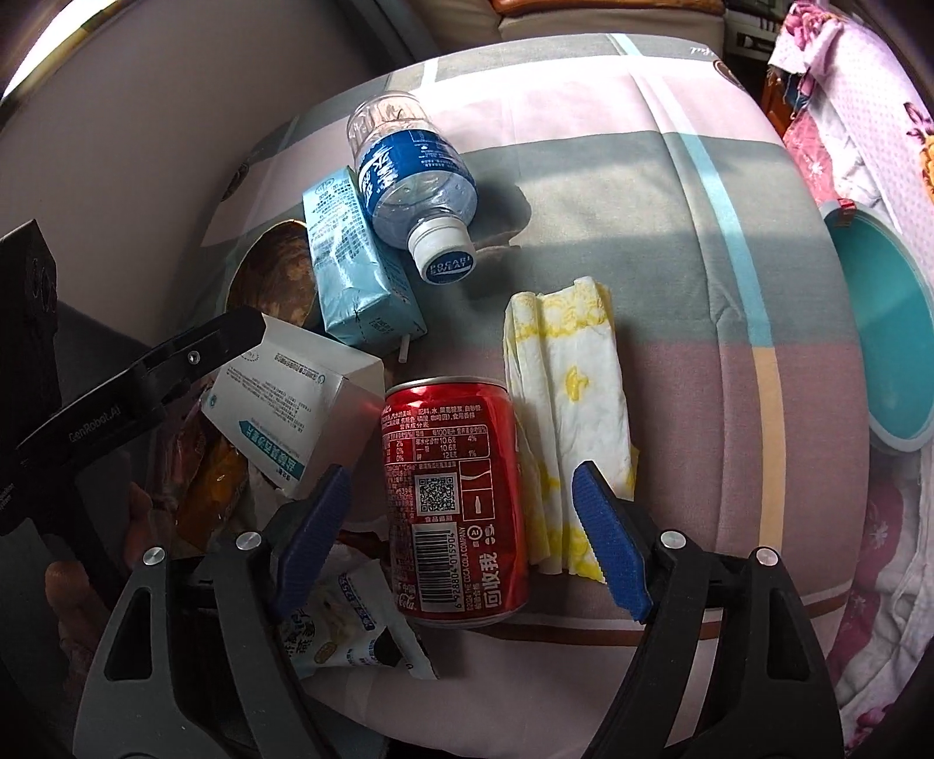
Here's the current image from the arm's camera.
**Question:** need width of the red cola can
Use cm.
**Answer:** About 5.0 cm.

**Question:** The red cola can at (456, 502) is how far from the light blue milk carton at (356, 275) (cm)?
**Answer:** About 11.7 cm.

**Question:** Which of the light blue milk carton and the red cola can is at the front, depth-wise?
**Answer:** The red cola can.

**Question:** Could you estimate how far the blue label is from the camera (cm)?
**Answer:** About 15.9 cm.

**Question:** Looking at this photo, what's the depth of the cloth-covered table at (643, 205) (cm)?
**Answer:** About 17.3 cm.

